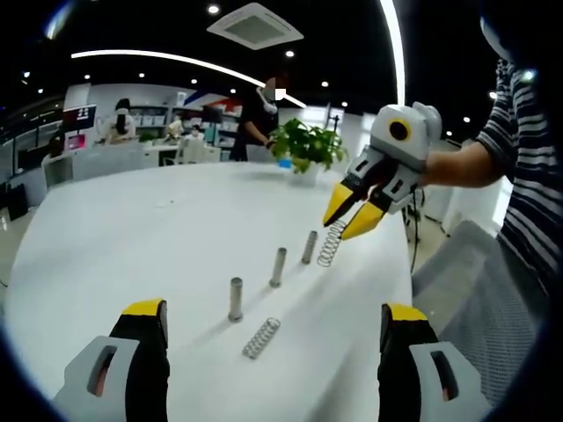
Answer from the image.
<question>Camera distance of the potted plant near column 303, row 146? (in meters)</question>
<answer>approximately 0.844m</answer>
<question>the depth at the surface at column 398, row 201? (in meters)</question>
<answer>approximately 0.167m</answer>
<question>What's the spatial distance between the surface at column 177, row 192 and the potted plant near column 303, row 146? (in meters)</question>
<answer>approximately 0.604m</answer>
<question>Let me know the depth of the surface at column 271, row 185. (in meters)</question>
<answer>approximately 0.810m</answer>
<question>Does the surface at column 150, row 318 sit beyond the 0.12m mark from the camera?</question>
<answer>no</answer>
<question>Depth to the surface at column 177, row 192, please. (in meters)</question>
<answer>approximately 0.529m</answer>
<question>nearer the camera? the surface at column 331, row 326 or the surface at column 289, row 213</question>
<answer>the surface at column 331, row 326</answer>
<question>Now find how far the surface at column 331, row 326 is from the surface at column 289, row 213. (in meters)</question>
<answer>approximately 0.361m</answer>
